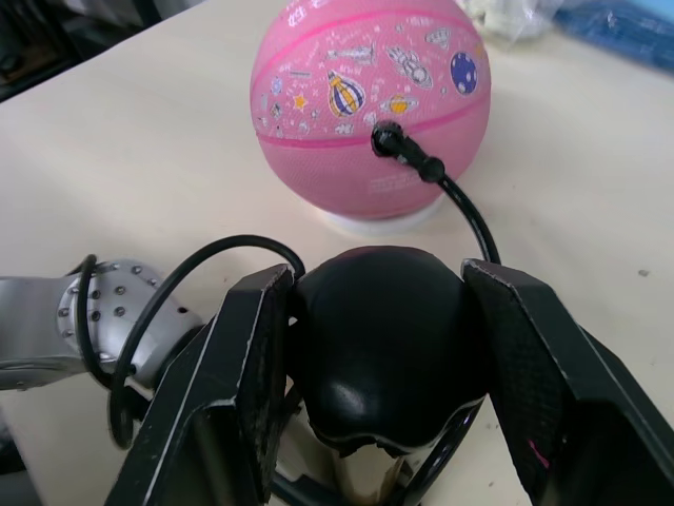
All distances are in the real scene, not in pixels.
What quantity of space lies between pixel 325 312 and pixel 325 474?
0.597 ft

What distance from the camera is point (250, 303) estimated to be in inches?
2.94

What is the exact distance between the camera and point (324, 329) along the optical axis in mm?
83

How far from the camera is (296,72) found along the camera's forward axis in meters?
0.261

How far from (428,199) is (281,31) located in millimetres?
158

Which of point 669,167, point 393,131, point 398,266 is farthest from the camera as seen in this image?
point 669,167

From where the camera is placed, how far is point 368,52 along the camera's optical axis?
247mm

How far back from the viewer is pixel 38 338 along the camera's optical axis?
215 millimetres

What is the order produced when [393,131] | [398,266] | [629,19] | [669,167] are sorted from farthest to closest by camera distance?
[629,19]
[669,167]
[393,131]
[398,266]

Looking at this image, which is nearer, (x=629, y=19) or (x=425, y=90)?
(x=425, y=90)

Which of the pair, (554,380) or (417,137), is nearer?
(554,380)

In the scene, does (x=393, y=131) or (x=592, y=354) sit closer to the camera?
(x=592, y=354)

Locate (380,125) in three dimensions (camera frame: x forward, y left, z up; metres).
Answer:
(0.241, -0.026, 0.073)

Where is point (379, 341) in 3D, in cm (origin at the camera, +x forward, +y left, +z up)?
(7.8, -0.8, -1.7)

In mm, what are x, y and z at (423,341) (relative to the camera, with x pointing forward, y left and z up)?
(78, -17, -17)

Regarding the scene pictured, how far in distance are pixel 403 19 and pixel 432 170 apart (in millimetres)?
98

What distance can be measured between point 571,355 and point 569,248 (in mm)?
281

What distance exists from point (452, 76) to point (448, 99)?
1.5 centimetres

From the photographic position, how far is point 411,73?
0.248 metres

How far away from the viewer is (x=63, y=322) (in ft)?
0.731

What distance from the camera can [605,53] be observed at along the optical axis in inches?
18.08

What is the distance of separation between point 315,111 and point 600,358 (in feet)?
0.756

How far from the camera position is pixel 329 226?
1.158ft
